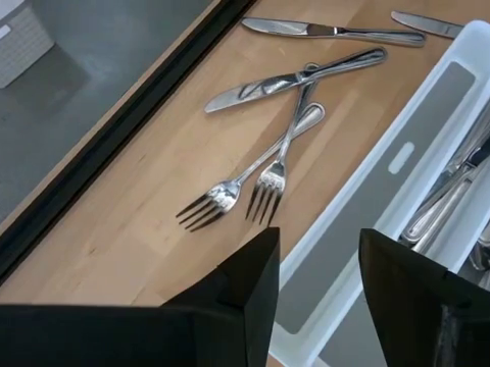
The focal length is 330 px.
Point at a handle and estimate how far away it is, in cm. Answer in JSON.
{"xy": [411, 39], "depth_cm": 39.0}
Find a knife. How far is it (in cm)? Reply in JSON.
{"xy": [287, 29], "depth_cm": 37.4}
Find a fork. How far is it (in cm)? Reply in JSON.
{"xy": [213, 204], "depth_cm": 31.7}
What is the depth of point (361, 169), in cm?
33.1
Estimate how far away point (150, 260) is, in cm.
30.1
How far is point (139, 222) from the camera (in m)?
0.308
